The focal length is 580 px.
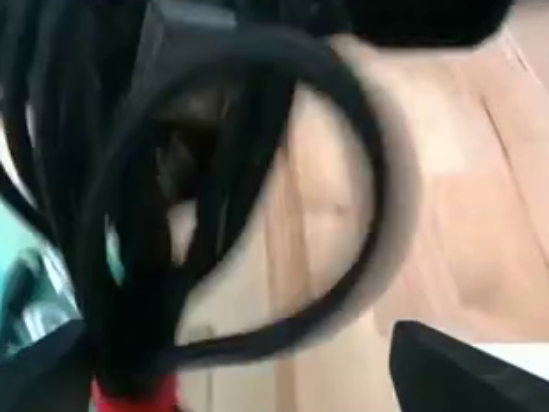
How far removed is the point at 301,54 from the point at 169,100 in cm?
2.0

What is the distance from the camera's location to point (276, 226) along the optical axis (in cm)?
37.0

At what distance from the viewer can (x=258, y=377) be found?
0.296 metres

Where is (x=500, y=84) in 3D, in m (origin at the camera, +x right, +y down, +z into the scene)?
(0.154, -0.083, 0.429)

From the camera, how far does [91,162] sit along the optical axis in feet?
0.291

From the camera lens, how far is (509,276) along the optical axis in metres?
0.316

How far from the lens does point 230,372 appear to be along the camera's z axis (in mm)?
300

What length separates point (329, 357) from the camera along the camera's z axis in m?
0.297

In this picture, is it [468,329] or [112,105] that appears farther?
[468,329]

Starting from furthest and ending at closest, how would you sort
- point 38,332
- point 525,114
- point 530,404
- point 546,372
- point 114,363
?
point 525,114
point 38,332
point 546,372
point 114,363
point 530,404

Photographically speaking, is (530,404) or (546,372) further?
(546,372)

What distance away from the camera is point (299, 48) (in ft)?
0.273

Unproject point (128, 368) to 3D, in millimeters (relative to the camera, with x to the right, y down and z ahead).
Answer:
(-26, 29, 97)

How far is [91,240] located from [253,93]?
0.109 feet

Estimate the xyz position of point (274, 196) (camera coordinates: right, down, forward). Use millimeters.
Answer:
(-1, -6, 389)

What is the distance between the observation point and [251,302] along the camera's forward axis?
0.330 metres

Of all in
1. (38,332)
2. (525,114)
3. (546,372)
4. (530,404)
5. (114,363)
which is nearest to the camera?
(530,404)

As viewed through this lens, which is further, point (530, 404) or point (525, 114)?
point (525, 114)

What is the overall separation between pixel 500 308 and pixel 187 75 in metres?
0.263

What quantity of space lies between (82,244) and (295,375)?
224 mm

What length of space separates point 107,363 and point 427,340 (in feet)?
0.178

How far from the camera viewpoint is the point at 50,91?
0.280ft

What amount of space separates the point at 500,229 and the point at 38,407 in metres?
0.309
